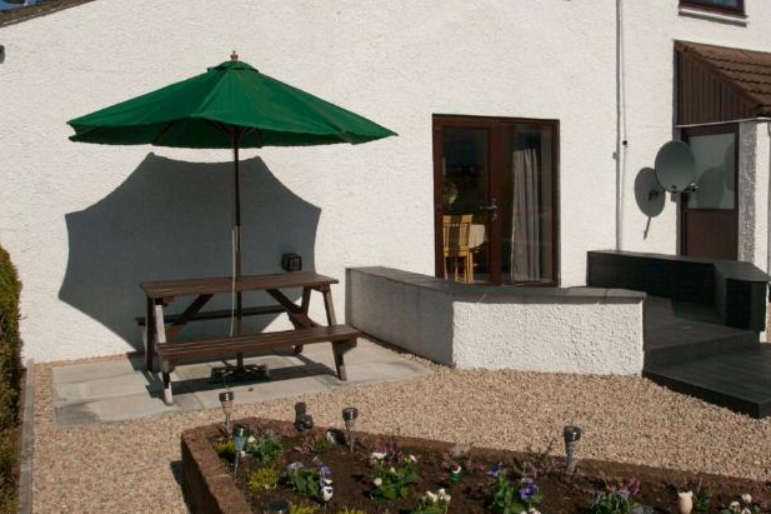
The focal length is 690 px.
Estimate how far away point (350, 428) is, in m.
4.023
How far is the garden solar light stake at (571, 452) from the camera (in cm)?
372.3
